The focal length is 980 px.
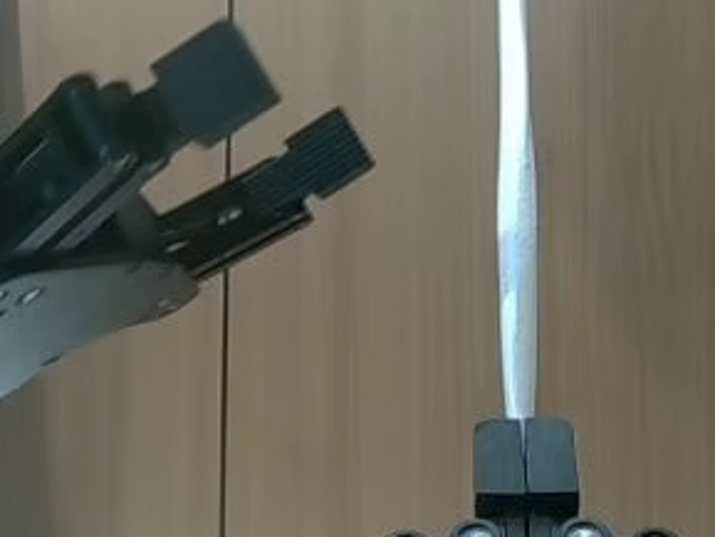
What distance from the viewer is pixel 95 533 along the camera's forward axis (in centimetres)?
80.8

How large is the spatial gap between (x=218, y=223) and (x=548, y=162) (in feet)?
0.86

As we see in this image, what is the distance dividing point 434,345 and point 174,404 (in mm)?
259

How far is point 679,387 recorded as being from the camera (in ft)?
1.43

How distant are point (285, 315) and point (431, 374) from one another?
0.13 meters

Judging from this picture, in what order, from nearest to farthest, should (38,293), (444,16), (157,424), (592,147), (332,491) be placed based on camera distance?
1. (38,293)
2. (592,147)
3. (444,16)
4. (332,491)
5. (157,424)

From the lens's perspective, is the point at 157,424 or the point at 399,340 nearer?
the point at 399,340

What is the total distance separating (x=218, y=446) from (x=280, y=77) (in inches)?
10.11

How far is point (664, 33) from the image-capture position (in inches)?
17.29

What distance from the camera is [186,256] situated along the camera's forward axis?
27.0 centimetres

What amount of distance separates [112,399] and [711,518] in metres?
0.51

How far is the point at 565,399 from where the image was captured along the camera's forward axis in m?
0.48

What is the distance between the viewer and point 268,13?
2.133ft

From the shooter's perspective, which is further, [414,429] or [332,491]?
[332,491]

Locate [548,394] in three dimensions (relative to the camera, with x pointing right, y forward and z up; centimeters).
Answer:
(9.7, 48.9, -6.4)

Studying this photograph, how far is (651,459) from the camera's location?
44.5 cm

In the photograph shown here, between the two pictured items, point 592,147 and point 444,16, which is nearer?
point 592,147

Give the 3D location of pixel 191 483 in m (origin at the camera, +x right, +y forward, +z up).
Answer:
(-0.116, 0.713, -0.153)

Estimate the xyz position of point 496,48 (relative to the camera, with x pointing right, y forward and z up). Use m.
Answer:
(0.075, 0.512, 0.118)

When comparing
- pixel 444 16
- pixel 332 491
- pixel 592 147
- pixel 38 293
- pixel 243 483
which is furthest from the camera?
pixel 243 483

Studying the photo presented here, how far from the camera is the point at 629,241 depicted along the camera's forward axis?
17.89 inches

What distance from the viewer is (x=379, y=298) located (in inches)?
22.68

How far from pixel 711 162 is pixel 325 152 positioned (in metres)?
0.23
